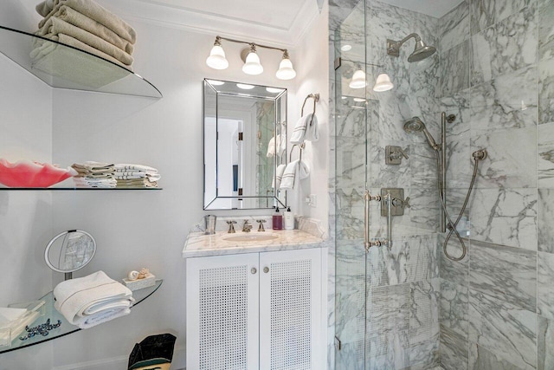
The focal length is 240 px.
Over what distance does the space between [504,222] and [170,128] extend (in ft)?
7.62

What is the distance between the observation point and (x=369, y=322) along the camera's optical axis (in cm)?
152

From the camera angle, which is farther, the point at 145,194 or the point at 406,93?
the point at 145,194

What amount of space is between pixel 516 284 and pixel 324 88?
1652 millimetres

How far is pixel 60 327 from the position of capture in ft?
3.61

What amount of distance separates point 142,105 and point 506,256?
2613 mm

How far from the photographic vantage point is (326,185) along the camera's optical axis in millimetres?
1674

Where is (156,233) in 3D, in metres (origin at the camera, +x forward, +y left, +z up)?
(1.84, 0.93, -0.37)

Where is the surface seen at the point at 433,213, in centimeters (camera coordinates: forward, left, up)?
(161, -105, -19)

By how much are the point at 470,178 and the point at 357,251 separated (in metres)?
0.87

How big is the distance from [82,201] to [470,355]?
2783 mm

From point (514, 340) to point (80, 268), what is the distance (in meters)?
2.65

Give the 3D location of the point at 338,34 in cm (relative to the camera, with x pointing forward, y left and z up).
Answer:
(166, -43, 104)

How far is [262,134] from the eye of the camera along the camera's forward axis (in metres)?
2.16

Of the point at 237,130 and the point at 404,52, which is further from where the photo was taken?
the point at 237,130

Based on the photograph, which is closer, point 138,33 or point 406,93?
point 406,93

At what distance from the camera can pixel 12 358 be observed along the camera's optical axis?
126 centimetres

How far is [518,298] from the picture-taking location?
52.5 inches

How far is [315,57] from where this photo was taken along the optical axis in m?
1.84

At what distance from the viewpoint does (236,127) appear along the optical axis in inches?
81.2

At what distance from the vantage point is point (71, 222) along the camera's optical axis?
5.47ft
